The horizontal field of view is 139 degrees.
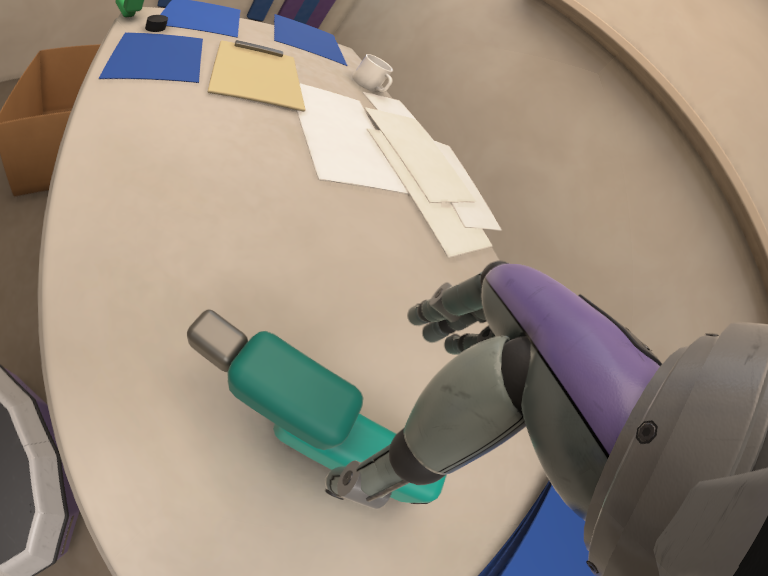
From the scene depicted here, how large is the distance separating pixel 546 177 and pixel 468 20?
0.883m

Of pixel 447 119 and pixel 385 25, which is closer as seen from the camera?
pixel 447 119

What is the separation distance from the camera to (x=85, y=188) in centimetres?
27.1

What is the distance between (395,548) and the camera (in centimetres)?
29.8

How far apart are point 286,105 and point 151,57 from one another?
349 mm

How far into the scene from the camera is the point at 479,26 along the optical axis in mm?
1072

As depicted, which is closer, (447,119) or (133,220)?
(133,220)

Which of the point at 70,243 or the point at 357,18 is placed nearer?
the point at 70,243

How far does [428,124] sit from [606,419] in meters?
1.603

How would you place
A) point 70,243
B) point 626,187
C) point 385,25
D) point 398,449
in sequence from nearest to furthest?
point 398,449 < point 70,243 < point 626,187 < point 385,25

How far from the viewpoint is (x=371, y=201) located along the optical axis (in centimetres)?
58.5

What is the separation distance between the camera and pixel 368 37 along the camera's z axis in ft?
5.137

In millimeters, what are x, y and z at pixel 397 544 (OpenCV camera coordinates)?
(17, 317, 302)

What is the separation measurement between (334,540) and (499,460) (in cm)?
31.5

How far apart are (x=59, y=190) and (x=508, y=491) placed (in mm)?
820

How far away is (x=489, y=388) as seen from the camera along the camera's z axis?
75mm

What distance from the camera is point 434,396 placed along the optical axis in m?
0.086

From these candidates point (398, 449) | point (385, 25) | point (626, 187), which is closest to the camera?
point (398, 449)

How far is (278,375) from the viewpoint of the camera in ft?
0.736

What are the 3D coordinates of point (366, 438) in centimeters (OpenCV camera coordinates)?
(-1.6, 13.9, 26.9)

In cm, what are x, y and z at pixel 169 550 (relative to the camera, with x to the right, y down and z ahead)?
(-20.2, 24.7, 17.5)

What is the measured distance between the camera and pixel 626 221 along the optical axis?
86.5cm

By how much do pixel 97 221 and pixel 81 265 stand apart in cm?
6.4
